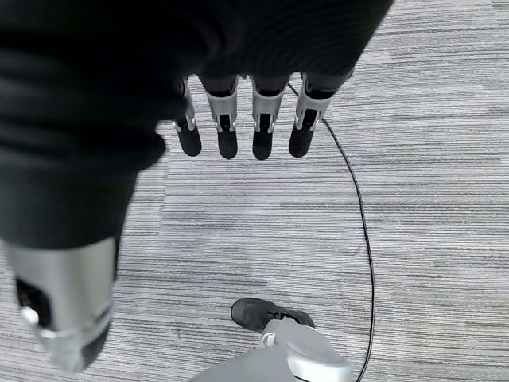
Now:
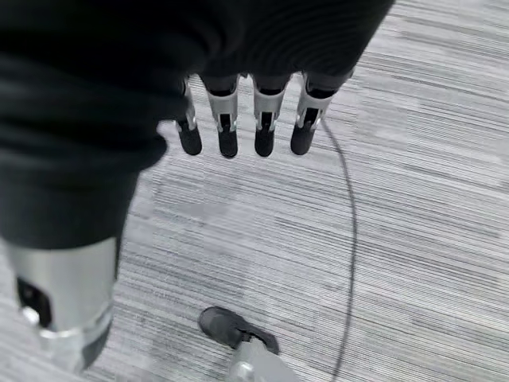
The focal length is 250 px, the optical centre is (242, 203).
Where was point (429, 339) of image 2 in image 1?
[456, 277]
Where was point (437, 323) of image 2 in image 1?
[460, 260]
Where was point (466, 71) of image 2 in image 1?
[425, 10]
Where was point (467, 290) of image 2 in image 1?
[482, 220]
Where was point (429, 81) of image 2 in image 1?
[391, 30]
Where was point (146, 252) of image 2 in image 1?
[165, 266]
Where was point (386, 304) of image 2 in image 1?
[406, 255]
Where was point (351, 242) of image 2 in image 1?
[357, 205]
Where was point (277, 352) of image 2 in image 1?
[311, 326]
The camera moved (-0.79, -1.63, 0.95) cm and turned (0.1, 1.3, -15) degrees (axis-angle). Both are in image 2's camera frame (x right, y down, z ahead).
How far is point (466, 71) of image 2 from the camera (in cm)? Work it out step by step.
Same point in image 1: (425, 10)
Lens distortion: small
With the camera's turn undone = (425, 10) rotated by (-0.1, -1.3, 15) degrees = (459, 66)
Disparity in x = 459 - 466 = -7 px, too small to triangulate
Depth by eye ≈ 61.5 cm
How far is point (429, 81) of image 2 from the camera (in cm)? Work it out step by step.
Same point in image 1: (391, 30)
Lens distortion: small
With the camera's turn undone = (391, 30) rotated by (-0.1, -1.3, 15) degrees = (422, 76)
Disparity in x = 422 - 429 = -7 px, too small to triangulate
Depth by eye ≈ 61.6 cm
